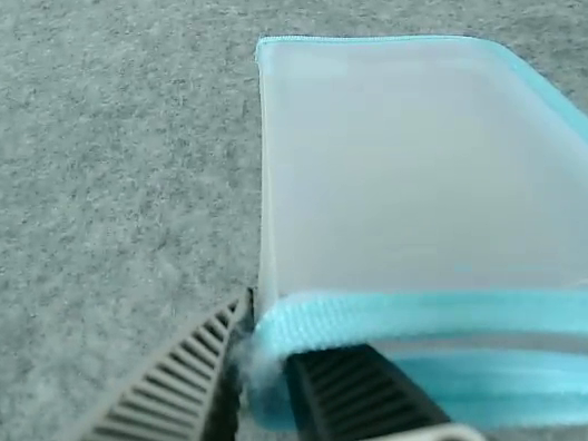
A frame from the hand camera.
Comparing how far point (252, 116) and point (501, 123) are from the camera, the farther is point (252, 116).
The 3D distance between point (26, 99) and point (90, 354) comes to 17.7 cm.
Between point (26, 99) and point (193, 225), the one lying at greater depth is point (26, 99).
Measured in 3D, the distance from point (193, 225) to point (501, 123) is 15.0 cm.
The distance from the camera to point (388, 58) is 26.1 cm.
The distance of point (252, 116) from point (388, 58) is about 7.8 cm.
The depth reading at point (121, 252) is 23.0 cm.
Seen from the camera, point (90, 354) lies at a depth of 20.4 cm.
